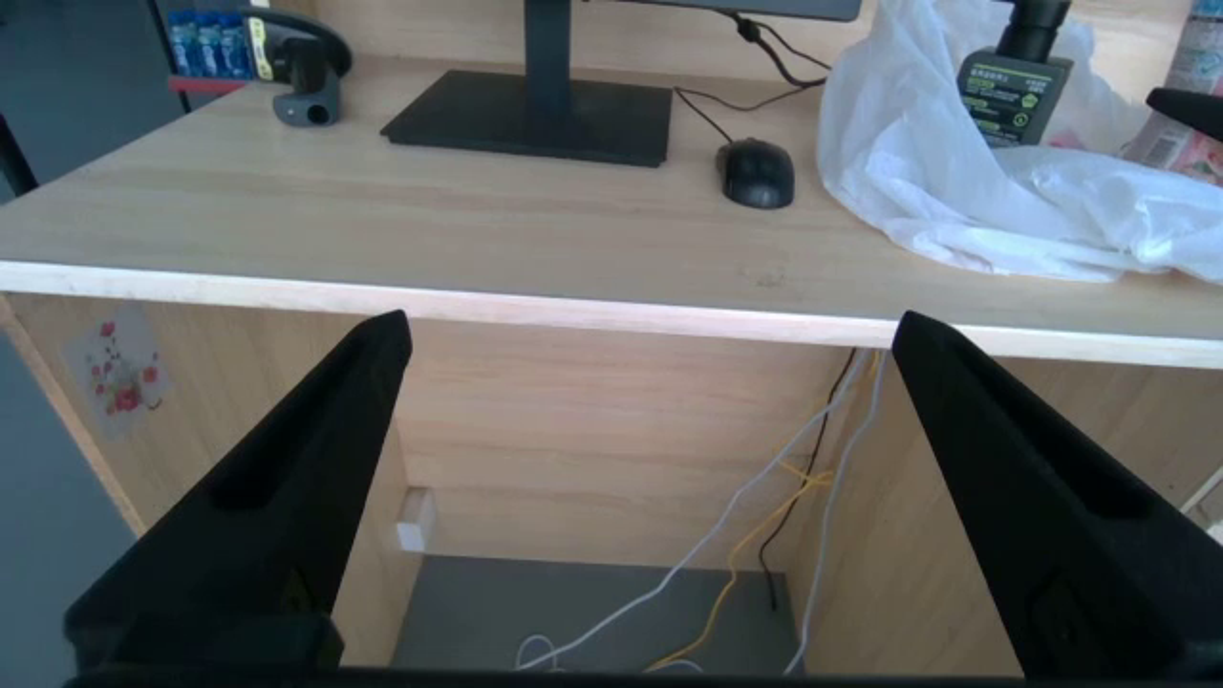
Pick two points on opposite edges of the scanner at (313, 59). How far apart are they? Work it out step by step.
True span ~ 9.2 cm
Endpoints: (257, 73), (350, 50)
Span in the image = sqrt((350 - 257)**2 + (73 - 50)**2) = 96 px
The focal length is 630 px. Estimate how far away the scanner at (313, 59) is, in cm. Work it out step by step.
Distance from the camera = focal length * true span / span in the image = 630 * 9.2 / 96 = 60.4 cm
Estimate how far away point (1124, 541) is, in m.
0.075
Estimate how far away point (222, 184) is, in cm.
42.4
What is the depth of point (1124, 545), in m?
0.075
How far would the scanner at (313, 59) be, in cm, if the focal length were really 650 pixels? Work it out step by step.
Distance from the camera = focal length * true span / span in the image = 650 * 9.2 / 96 = 62.3 cm
